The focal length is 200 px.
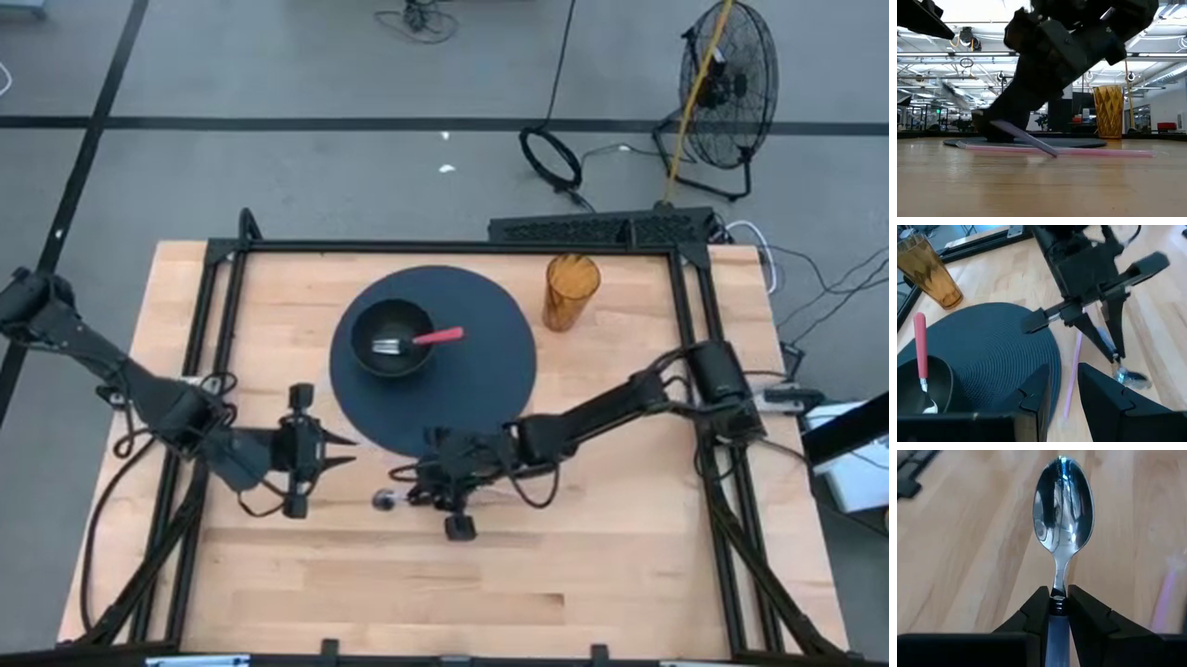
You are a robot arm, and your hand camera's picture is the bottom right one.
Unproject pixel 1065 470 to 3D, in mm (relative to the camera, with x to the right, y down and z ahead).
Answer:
(12, -47, 103)

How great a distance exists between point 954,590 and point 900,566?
0.066m

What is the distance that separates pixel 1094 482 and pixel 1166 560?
0.109 metres

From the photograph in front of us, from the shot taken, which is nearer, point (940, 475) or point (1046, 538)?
point (1046, 538)

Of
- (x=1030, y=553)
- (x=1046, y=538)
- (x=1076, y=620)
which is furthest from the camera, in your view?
(x=1030, y=553)

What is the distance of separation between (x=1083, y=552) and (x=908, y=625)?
0.497 ft

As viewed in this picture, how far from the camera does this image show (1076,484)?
10.4 cm

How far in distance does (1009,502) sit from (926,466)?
0.152 meters

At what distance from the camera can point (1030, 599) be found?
8.4cm

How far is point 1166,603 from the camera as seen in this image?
0.138 metres

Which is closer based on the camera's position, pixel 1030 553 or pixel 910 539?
pixel 1030 553

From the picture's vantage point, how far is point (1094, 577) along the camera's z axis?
154 millimetres

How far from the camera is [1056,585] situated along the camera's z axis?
0.107 m

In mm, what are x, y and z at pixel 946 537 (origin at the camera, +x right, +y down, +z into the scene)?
(-95, -21, 191)

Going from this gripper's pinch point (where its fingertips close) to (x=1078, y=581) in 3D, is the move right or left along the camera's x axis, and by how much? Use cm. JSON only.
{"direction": "right", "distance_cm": 2.1}

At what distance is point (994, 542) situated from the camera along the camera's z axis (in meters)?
0.182

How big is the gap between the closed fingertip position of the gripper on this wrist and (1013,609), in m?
0.051

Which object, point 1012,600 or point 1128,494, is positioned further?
point 1128,494

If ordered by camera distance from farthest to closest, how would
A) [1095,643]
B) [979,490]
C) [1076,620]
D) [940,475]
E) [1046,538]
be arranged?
1. [940,475]
2. [979,490]
3. [1046,538]
4. [1076,620]
5. [1095,643]

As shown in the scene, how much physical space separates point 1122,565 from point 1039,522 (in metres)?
0.084

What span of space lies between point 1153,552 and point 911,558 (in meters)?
0.217

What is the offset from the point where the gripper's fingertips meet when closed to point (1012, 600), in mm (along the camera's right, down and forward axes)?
(-31, 14, 41)

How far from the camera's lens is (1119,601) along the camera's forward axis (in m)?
0.142

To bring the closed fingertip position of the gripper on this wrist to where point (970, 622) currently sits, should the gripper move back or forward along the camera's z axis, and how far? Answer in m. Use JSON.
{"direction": "forward", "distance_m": 0.035}

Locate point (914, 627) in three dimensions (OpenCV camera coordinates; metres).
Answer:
(-0.098, 0.053, 0.146)

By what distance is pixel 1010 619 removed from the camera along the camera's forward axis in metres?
0.066

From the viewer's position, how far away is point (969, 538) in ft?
0.614
